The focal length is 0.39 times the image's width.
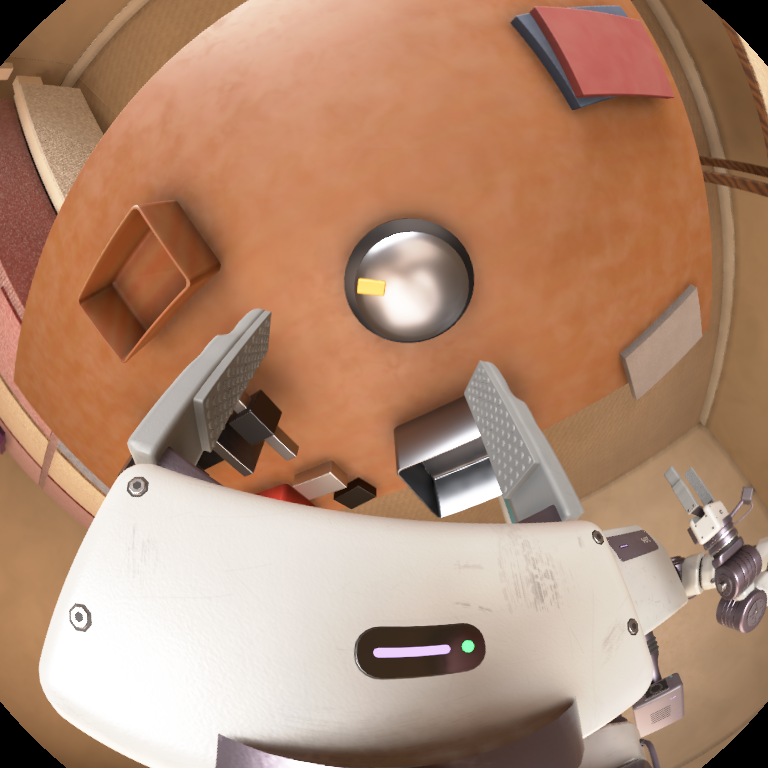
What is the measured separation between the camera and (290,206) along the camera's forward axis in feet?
0.932

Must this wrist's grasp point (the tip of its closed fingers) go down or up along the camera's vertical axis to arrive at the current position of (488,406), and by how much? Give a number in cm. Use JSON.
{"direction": "down", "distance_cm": 2.4}

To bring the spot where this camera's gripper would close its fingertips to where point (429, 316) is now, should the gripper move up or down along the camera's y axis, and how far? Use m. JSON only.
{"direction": "up", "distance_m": 0.059}

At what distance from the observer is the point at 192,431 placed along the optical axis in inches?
2.95

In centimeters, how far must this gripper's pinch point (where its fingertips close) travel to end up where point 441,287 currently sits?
18.7

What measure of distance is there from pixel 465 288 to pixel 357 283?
115mm

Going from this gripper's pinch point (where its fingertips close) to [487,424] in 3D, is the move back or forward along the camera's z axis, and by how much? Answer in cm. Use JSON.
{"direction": "back", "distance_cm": 1.8}

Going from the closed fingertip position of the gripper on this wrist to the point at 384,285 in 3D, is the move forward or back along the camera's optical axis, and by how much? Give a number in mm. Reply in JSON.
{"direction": "forward", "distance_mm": 146}

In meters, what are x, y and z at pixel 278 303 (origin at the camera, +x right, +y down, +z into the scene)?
(-0.131, -0.100, 0.350)

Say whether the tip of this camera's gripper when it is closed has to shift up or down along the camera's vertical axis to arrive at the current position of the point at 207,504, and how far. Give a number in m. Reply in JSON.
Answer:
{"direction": "down", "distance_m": 0.033}

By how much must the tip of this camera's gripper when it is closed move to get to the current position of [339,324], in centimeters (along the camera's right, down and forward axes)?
(-5.1, -6.0, 22.4)

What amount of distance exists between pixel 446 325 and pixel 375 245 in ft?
0.387

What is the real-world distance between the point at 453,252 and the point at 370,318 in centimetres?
11.4

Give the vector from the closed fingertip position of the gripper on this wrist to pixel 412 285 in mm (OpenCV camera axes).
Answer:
(34, -87, 150)

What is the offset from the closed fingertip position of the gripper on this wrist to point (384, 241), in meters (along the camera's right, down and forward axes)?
(0.005, -0.128, 0.132)

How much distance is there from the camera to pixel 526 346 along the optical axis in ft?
1.290

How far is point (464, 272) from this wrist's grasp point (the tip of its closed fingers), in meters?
0.203

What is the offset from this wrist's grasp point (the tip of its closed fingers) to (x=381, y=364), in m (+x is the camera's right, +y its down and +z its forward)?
(0.001, -0.012, 0.259)

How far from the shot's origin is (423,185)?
0.277 meters

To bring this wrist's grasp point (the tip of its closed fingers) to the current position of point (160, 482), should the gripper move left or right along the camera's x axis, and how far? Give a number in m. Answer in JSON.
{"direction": "left", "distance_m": 0.033}
